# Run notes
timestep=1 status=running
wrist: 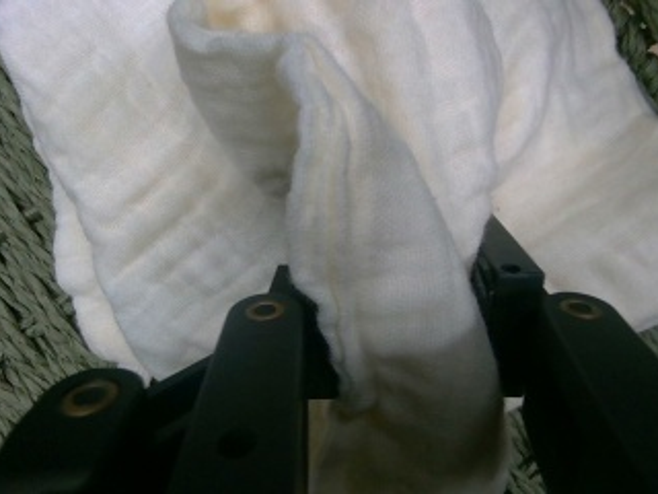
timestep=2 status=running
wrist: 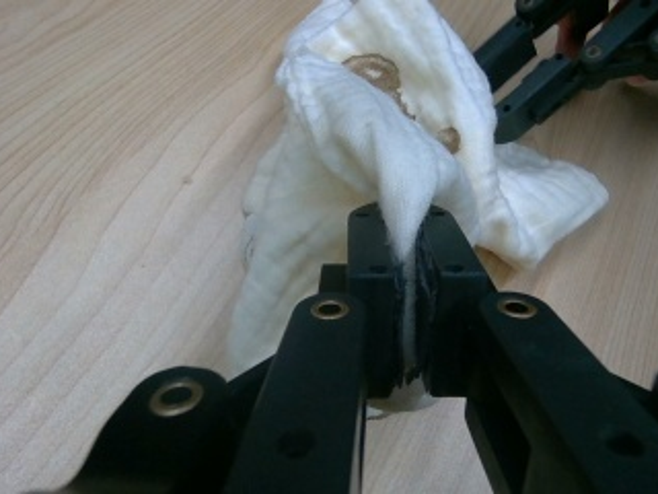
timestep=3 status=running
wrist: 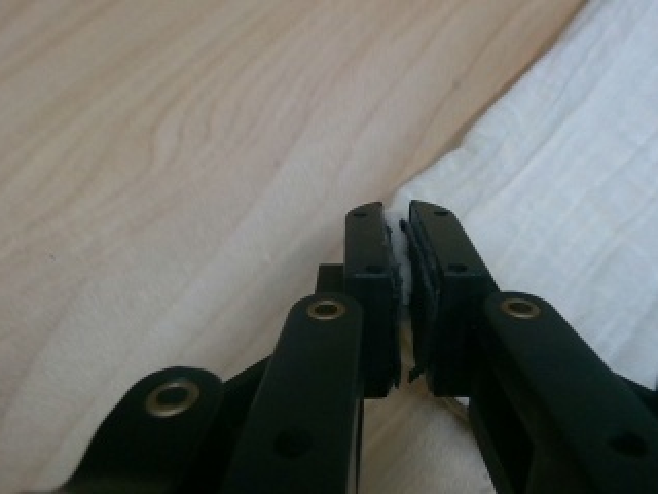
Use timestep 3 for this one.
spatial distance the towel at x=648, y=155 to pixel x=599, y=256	0.039m.
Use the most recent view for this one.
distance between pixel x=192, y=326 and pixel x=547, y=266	0.097m.
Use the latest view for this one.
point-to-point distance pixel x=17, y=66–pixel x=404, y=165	0.122m.
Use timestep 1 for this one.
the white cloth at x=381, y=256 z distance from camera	0.076m.
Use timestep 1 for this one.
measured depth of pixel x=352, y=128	0.078m.
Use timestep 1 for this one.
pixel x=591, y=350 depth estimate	0.062m.
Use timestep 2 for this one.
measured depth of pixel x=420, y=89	0.159m.
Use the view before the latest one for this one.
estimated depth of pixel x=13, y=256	0.167m.
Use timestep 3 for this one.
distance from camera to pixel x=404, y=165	0.130m.
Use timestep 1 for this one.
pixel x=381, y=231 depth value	0.076m.
